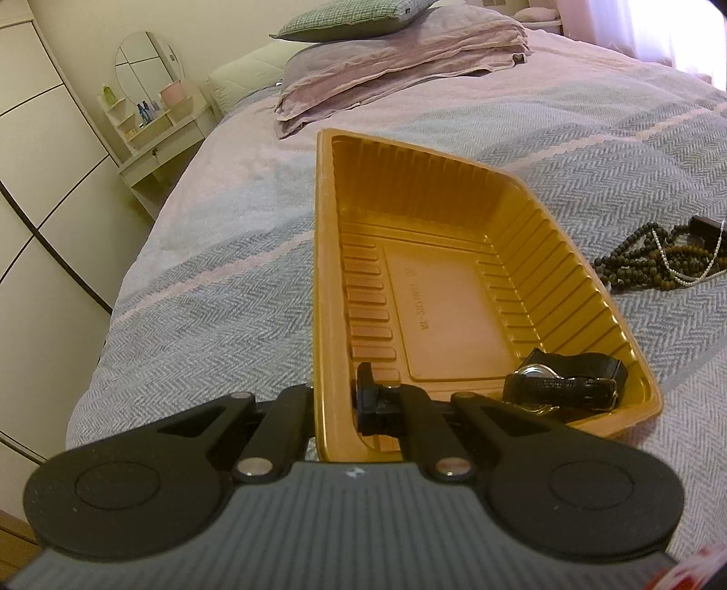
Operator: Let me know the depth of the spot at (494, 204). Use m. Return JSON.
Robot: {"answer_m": 0.313}
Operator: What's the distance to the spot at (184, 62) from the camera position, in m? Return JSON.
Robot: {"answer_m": 1.431}
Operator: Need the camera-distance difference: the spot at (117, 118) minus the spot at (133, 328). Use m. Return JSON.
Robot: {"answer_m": 1.016}
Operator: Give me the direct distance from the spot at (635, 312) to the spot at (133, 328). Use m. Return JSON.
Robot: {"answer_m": 0.630}
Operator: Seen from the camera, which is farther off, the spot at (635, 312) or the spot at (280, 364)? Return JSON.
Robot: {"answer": "spot at (280, 364)"}
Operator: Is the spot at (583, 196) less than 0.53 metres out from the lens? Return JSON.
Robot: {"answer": true}
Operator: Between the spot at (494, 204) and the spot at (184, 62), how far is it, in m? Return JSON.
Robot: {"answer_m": 2.005}
